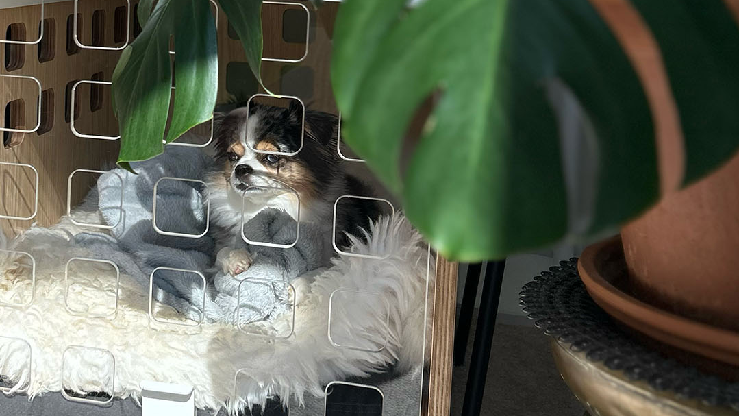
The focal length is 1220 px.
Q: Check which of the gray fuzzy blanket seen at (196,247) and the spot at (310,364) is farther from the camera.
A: The gray fuzzy blanket seen at (196,247).
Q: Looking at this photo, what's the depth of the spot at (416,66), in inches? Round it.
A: 22 in.
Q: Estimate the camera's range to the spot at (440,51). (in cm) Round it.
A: 55 cm.
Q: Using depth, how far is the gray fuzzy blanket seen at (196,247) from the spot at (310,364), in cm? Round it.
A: 28 cm.
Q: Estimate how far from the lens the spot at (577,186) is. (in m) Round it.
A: 0.55 m.
